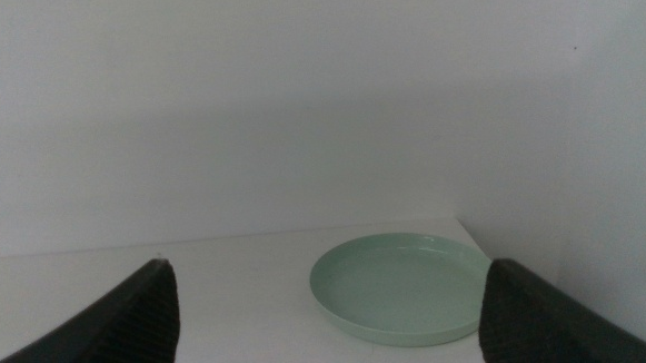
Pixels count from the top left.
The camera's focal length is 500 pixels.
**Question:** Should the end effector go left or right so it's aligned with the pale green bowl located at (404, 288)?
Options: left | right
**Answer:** right

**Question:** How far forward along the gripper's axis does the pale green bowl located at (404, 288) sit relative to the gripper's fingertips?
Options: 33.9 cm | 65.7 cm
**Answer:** 33.9 cm

